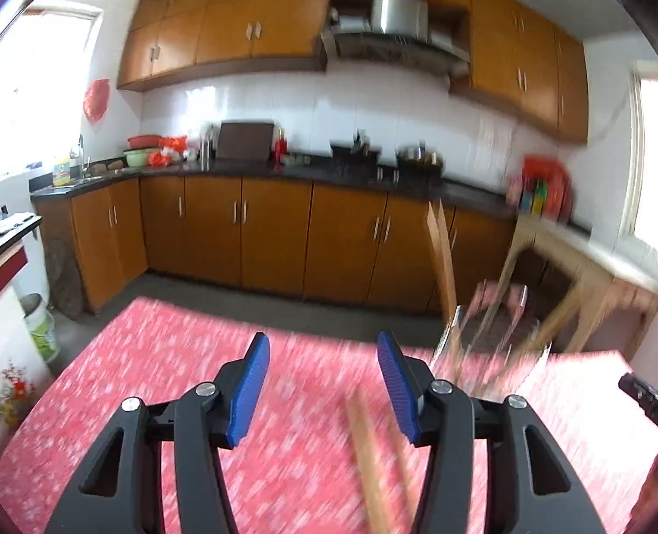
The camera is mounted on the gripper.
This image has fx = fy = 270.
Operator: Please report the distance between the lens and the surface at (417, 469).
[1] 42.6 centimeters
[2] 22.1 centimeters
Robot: 2
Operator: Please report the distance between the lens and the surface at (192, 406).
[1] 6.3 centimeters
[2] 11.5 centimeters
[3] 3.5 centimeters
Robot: 1
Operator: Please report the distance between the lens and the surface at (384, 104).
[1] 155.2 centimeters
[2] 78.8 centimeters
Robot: 1
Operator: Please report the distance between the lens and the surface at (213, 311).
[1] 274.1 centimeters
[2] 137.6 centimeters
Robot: 2
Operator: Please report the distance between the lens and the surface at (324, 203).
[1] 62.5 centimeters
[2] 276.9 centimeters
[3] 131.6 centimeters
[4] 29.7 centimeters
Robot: 3
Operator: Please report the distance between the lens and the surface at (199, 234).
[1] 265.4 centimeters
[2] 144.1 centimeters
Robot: 2
